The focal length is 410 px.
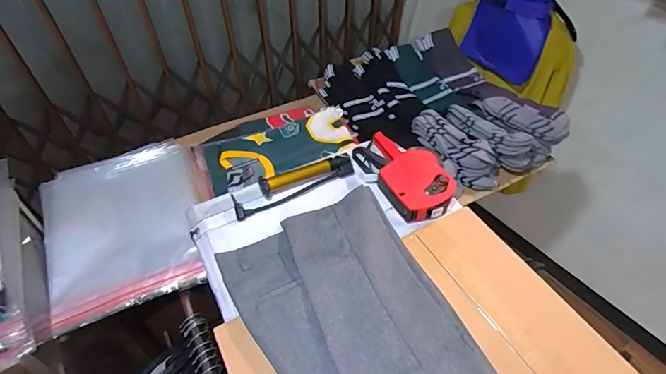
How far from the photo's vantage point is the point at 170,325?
1.596m

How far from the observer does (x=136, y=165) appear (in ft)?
3.288

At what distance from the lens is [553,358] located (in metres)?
0.609

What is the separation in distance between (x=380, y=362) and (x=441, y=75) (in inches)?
35.11

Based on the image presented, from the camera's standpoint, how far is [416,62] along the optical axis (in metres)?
1.232

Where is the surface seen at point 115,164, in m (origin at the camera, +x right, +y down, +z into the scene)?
(-0.547, -0.056, 0.992)

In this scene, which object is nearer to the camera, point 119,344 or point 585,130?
point 119,344

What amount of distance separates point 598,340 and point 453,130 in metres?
0.530

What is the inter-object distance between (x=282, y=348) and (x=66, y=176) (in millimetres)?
723

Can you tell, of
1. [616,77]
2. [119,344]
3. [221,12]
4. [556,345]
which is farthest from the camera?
[221,12]

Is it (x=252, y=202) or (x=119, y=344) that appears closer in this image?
(x=252, y=202)

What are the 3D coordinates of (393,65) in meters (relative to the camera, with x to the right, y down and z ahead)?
(0.180, -0.364, 1.221)

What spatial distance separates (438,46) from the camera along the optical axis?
1.211m

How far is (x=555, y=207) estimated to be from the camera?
162.5 cm

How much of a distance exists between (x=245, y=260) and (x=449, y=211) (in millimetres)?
394

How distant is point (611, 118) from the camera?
1433 millimetres

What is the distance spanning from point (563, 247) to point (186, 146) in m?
1.463

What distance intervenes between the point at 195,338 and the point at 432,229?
48.9 cm

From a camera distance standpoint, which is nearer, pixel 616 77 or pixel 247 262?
pixel 247 262

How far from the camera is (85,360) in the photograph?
3.545ft

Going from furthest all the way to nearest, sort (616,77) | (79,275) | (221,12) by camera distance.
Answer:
(221,12) > (616,77) > (79,275)

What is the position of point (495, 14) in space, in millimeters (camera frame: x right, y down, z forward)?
(511, -547, 1300)

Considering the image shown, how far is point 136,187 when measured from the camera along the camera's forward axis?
0.959 meters
